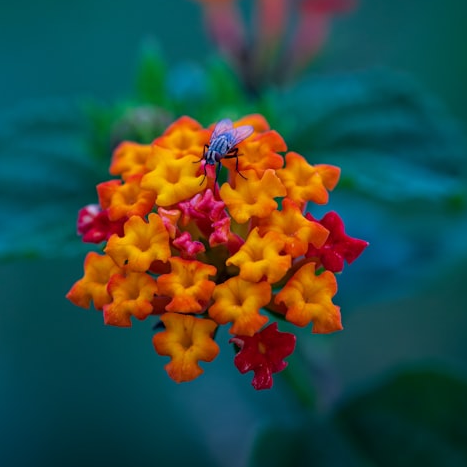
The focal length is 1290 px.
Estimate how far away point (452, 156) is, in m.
0.18
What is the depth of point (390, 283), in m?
0.20
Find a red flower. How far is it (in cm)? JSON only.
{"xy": [264, 354], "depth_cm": 13.2}
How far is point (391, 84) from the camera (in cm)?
18.7
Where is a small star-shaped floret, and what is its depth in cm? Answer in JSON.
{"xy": [294, 229], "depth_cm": 13.4}
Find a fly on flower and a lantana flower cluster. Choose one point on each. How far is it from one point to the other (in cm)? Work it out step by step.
Fly on flower: at (224, 144), depth ≈ 13.8 cm
Lantana flower cluster: at (214, 247), depth ≈ 13.9 cm
Difference across the image ≈ 1.1 cm
Depth difference = 13.9 - 13.8 = 0.1 cm
Distance = √(difference across the image² + depth difference²) = √(1.1² + 0.1²) = 1.1 cm
